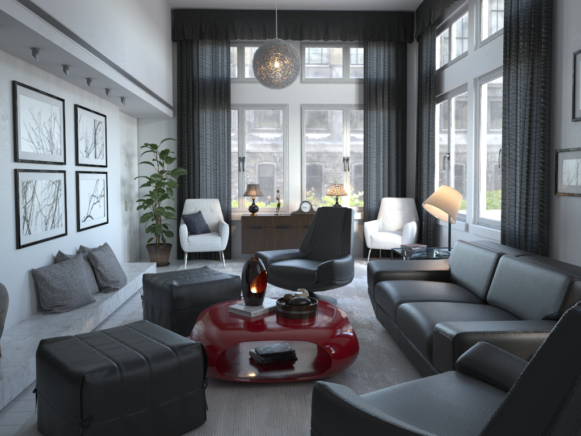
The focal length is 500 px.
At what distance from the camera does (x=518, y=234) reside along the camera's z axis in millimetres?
3889

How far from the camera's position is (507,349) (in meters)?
2.12

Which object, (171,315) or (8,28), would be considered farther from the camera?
(171,315)

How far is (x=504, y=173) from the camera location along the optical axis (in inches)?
166

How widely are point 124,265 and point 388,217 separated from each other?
3346 millimetres

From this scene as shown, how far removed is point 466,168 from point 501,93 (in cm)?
104

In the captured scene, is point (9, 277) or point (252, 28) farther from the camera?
point (252, 28)

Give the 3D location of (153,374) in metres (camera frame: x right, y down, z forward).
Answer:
(-0.55, 0.71, 2.02)

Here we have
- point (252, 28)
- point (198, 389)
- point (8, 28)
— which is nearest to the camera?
point (198, 389)

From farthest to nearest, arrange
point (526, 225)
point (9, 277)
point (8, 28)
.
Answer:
point (526, 225), point (9, 277), point (8, 28)

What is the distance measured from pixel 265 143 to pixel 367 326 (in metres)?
3.68

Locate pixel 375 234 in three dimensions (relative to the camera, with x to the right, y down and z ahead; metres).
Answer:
(1.06, 0.45, 6.23)

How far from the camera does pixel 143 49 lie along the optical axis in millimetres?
5104

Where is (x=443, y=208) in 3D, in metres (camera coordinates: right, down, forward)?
(1.29, 0.09, 4.21)

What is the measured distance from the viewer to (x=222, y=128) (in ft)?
21.8

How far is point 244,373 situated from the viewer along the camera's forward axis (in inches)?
109

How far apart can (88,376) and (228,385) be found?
0.95m

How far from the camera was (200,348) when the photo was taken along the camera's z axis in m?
2.20

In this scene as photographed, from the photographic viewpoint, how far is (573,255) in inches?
135

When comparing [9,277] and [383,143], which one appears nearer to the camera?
[9,277]

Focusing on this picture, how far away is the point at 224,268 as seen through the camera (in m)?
6.06

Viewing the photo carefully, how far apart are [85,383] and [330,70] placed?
5672 mm

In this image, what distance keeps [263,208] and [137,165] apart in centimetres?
177
